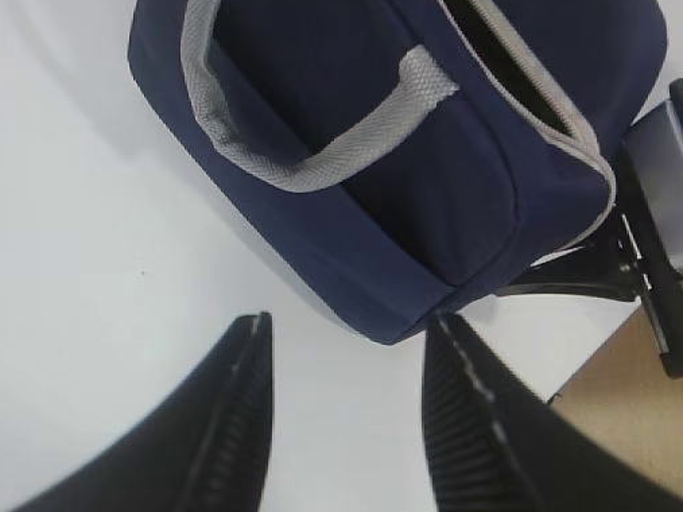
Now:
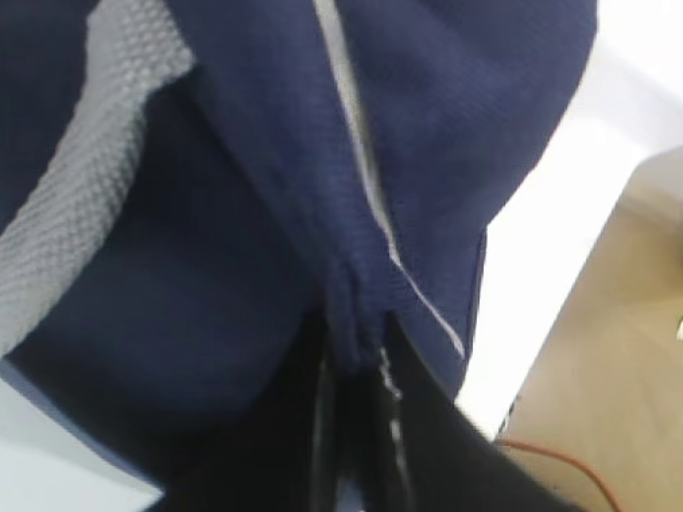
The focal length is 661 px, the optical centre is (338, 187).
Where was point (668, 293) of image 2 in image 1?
out of view
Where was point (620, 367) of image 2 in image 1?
out of view
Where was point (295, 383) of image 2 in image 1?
on the gripper
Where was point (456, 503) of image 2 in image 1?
on the gripper
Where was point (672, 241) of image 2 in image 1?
out of view
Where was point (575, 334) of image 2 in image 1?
[664, 401]
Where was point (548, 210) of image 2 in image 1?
hidden
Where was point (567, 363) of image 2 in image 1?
[649, 427]
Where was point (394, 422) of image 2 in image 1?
on the gripper
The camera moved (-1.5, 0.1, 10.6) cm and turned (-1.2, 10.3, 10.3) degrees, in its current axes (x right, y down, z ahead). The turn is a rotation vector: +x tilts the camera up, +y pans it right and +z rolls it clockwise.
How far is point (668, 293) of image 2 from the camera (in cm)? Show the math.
In image 1: out of view, so can't triangulate
Estimated depth ≈ 149.8 cm
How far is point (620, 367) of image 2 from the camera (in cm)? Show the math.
In image 1: out of view, so can't triangulate
Estimated depth ≈ 137.8 cm
